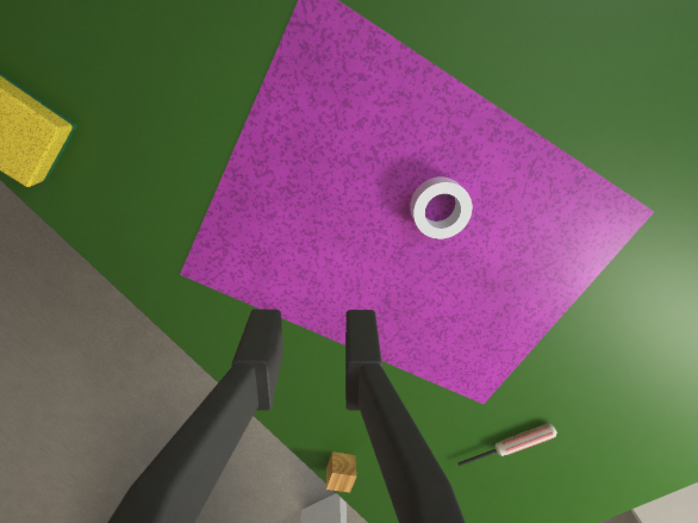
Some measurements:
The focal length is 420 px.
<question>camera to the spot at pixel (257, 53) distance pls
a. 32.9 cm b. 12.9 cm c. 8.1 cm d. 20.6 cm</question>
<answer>a</answer>
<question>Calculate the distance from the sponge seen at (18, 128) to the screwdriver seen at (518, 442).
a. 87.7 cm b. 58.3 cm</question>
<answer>b</answer>
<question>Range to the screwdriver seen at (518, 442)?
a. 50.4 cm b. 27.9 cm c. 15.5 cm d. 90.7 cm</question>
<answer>a</answer>
